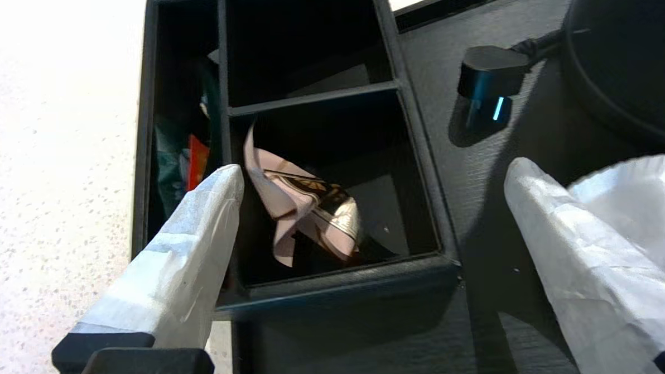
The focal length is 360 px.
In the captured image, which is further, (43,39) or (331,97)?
(43,39)

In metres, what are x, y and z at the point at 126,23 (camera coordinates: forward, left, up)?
(0.401, 0.223, 0.177)

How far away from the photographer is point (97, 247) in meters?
0.297

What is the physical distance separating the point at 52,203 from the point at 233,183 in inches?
11.91

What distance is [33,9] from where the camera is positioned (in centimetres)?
48.7

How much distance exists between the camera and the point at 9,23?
500mm

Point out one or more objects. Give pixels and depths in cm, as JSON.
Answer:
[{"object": "black compartmented box", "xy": [330, 279], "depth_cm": 13.8}, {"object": "crumpled pale pink tea sachet", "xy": [297, 206], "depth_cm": 15.5}]

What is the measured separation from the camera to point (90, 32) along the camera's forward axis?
16.58 inches

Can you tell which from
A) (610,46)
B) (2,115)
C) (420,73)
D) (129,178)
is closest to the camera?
(610,46)

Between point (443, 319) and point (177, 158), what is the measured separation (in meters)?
0.152

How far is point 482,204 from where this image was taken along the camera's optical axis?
19.9 cm

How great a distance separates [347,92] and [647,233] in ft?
0.500

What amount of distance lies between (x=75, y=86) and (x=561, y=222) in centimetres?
46.4

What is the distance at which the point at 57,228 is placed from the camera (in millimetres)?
323

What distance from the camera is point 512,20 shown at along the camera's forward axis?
229mm

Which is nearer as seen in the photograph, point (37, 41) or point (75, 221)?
point (75, 221)

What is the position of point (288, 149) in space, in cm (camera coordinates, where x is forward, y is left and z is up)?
(20.3, 2.4, 2.1)

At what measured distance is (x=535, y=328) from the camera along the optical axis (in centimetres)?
17.0
